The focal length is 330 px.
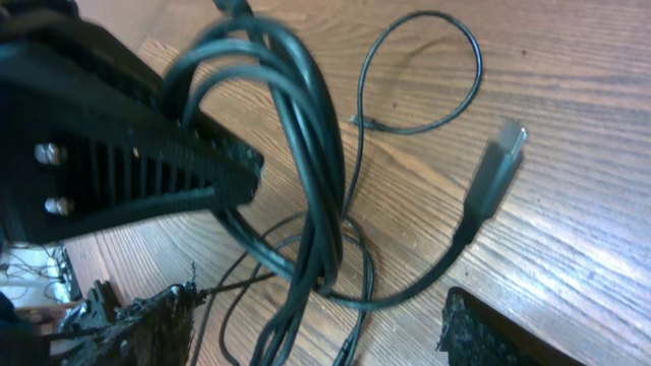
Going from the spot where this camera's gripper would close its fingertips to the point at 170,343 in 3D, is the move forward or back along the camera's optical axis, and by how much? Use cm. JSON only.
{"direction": "back", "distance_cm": 1.7}

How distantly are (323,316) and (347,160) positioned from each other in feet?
0.501

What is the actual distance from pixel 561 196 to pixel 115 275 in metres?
0.565

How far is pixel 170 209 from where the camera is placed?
0.119 meters

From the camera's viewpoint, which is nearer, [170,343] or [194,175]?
[170,343]

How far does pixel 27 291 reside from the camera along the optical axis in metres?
2.298

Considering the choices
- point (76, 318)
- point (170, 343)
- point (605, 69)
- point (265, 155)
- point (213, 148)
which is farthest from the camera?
point (76, 318)

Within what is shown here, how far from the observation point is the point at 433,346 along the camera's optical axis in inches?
9.68

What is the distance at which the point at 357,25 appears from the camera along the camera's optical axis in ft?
1.304

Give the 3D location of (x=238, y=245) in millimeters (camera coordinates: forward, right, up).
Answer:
(381, -97, -74)

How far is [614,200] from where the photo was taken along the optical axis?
218 millimetres

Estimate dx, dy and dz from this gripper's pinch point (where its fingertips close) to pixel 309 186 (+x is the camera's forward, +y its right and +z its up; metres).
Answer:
(0.001, -0.004, 0.033)

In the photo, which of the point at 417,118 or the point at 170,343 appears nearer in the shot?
the point at 170,343

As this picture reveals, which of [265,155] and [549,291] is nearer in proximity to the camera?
[549,291]

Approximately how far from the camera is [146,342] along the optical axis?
0.067 meters

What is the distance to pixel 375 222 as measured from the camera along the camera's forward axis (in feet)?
0.994

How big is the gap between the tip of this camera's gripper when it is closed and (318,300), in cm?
22.6

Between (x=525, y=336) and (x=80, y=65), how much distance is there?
143 millimetres

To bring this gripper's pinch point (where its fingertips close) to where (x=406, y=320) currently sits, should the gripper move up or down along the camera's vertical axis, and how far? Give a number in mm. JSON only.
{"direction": "down", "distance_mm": 76}

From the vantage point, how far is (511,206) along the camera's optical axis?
24.9cm

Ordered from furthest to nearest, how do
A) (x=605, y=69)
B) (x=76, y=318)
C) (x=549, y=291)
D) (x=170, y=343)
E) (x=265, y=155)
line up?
(x=76, y=318) → (x=265, y=155) → (x=605, y=69) → (x=549, y=291) → (x=170, y=343)

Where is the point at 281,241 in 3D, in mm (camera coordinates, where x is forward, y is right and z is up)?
(352, -44, -64)

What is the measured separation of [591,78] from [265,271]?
1.089ft

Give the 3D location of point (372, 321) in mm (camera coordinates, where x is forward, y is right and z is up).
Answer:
(275, 42, -118)

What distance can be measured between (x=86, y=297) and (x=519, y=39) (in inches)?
24.68

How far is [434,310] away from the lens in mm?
253

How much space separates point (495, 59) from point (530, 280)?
18.9 centimetres
